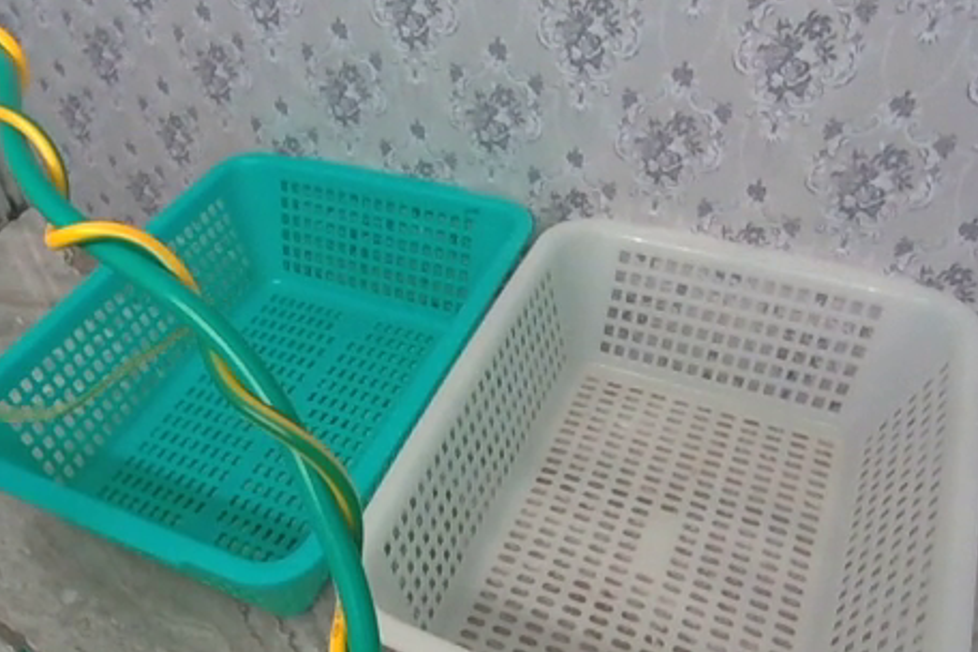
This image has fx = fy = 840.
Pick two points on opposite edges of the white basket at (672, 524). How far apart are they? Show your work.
True size ≈ 26.8 cm
Edge pixels: (401, 451), (974, 581)
Apparent size = sqrt((974 - 401)^2 + (581 - 451)^2) = 588 px
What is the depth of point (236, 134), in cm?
68.2
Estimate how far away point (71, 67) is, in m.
0.72
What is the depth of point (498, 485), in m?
0.53
